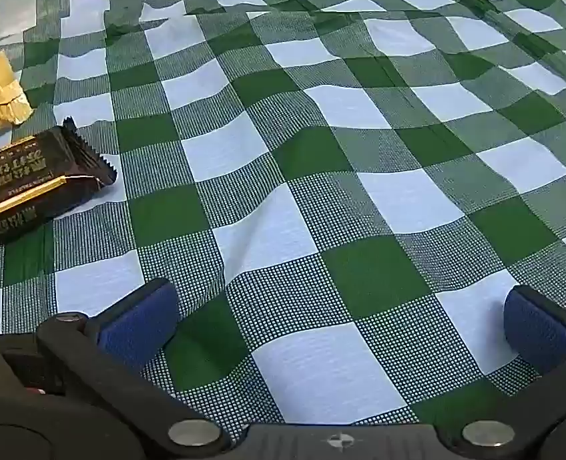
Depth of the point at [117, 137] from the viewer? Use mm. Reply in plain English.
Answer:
The point at [117, 137] sits about 208 mm away.
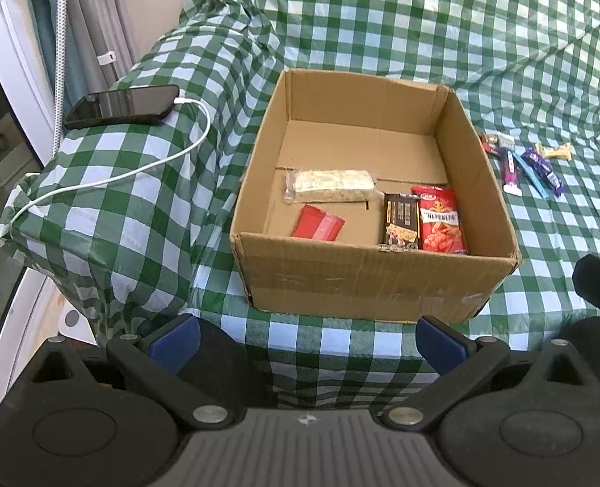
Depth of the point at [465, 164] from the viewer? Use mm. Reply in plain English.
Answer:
The point at [465, 164] sits about 401 mm away.
